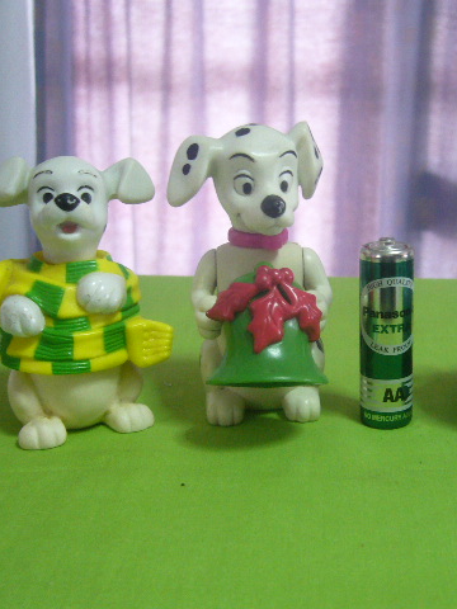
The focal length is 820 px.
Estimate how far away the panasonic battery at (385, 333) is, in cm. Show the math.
Edge pixels: (387, 238), (385, 429)
True size ≈ 5.2 cm
Size in pixels = √((387 - 385)² + (429 - 238)²) = 191 px
Distance = focal length · true size / size in pixels = 820 · 5.2 / 191 = 22.3 cm
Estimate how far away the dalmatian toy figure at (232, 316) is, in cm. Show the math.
Edge pixels: (242, 125), (263, 410)
True size ≈ 8.0 cm
Size in pixels = √((263 - 242)² + (410 - 125)²) = 286 px
Distance = focal length · true size / size in pixels = 820 · 8.0 / 286 = 22.9 cm
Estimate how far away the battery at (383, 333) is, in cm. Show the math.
Edge pixels: (386, 238), (386, 429)
True size ≈ 5.2 cm
Size in pixels = 429 - 238 = 191 px
Distance = focal length · true size / size in pixels = 820 · 5.2 / 191 = 22.3 cm
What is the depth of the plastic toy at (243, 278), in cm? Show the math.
Edge pixels: (243, 124), (263, 410)
True size ≈ 8.0 cm
Size in pixels = √((263 - 243)² + (410 - 124)²) = 287 px
Distance = focal length · true size / size in pixels = 820 · 8.0 / 287 = 22.9 cm
